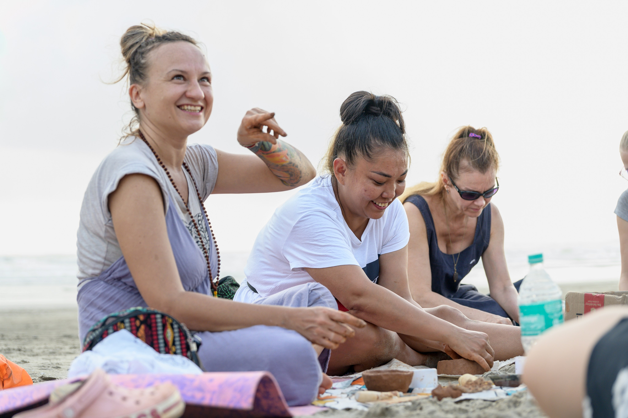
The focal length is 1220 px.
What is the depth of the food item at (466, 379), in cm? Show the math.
Opposite edges: (458, 383), (475, 375)
True size ≈ 4.0 cm
Size in pixels = √((475 − 458)² + (383 − 375)²) = 19 px
Depth = focal length × true size / size in pixels = 1220 × 4.0 / 19 = 256.8 cm
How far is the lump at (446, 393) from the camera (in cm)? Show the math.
Opposite edges: (432, 396), (462, 390)
True size ≈ 6.1 cm
Size in pixels = √((462 − 432)² + (396 − 390)²) = 31 px
Depth = focal length × true size / size in pixels = 1220 × 6.1 / 31 = 240.1 cm
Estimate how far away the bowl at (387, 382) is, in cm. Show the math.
Opposite edges: (363, 379), (411, 381)
True size ≈ 10.3 cm
Size in pixels = √((411 − 363)² + (381 − 379)²) = 48 px
Depth = focal length × true size / size in pixels = 1220 × 10.3 / 48 = 261.8 cm
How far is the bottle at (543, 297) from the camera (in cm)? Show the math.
Opposite edges: (528, 255), (536, 339)
True size ≈ 16.3 cm
Size in pixels = √((536 − 528)² + (339 − 255)²) = 84 px
Depth = focal length × true size / size in pixels = 1220 × 16.3 / 84 = 236.7 cm
